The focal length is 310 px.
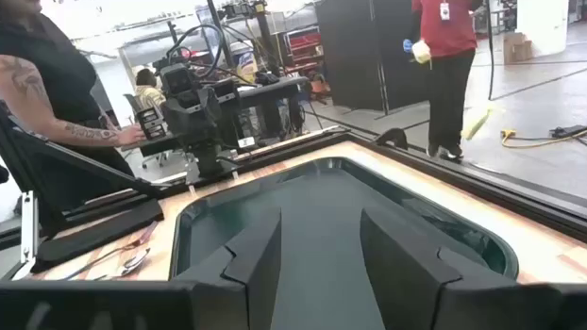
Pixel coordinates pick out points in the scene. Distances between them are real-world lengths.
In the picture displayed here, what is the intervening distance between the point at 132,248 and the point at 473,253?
1.725ft

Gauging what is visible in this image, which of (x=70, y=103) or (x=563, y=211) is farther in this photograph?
(x=70, y=103)

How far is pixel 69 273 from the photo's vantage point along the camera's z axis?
50.5 cm

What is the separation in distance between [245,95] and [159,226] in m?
0.796

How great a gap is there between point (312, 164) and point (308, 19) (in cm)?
458.4

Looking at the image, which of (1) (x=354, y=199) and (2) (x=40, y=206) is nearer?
(1) (x=354, y=199)

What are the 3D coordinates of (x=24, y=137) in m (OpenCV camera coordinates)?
(-0.565, -0.058, 0.635)

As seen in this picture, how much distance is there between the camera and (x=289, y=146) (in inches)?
33.56

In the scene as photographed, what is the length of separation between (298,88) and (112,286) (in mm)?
1308

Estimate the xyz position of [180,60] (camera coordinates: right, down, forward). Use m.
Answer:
(-0.225, -0.208, 0.609)

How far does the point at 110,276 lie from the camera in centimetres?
46.5

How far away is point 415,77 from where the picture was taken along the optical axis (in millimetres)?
4185

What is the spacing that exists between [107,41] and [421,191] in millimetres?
4776

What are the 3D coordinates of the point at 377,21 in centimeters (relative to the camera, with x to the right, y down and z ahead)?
(102.5, -176.5, 376.2)

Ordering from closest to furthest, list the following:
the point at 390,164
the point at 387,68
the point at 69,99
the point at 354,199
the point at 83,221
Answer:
the point at 354,199
the point at 390,164
the point at 83,221
the point at 69,99
the point at 387,68

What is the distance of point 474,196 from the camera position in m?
0.437

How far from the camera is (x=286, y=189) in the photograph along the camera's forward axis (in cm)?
61.5

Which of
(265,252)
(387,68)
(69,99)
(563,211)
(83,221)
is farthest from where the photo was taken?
(387,68)

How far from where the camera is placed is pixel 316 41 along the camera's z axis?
15.780 ft

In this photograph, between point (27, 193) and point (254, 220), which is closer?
point (254, 220)

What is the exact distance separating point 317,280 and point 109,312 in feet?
1.107

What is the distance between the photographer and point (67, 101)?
83.5 cm

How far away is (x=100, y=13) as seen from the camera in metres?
3.917
